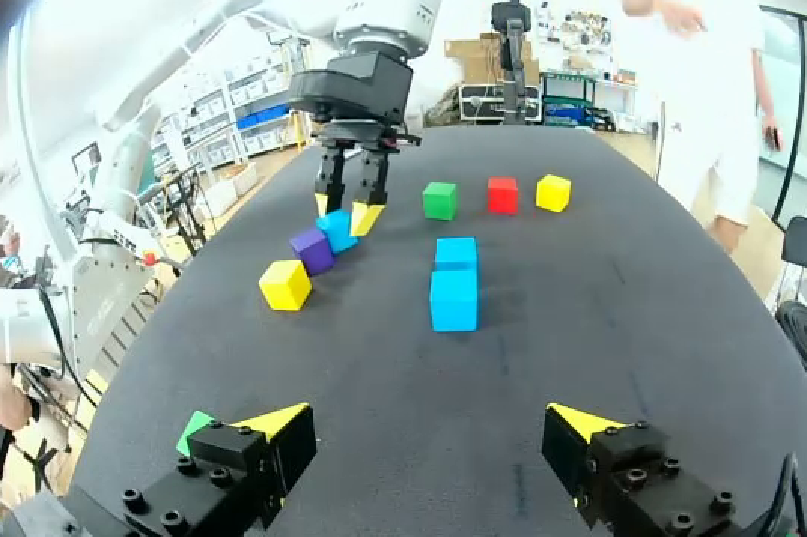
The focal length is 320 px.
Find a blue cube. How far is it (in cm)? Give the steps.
Pixel: (452, 286)
Edge pixels: (453, 270), (453, 331)
Size in pixels = 331 - 270 = 61 px
Physical size ≈ 4.2 cm
Distance = focal length × physical size / size in pixels = 320 × 4.2 / 61 = 22.0 cm
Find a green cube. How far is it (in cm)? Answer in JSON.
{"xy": [438, 194], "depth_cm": 31.5}
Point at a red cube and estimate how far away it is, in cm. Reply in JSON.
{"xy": [502, 188], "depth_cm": 31.7}
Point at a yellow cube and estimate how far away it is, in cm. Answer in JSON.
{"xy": [285, 285], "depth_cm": 22.6}
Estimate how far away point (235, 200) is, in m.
2.51
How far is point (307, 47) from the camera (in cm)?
291.6
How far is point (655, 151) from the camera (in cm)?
288.8
